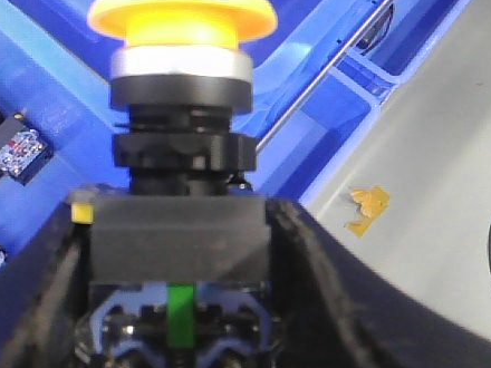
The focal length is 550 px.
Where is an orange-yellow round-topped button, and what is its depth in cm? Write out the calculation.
Location: (156, 10)
Edges: (89, 10), (276, 16)
Size in pixels = √((276 - 89)² + (16 - 10)²) = 187 px
Real size ≈ 3.3 cm
Depth = focal length × real size / size in pixels = 550 × 3.3 / 187 = 9.7 cm
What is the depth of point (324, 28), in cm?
30.4
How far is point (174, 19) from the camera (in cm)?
9.2
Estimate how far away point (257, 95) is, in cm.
28.7
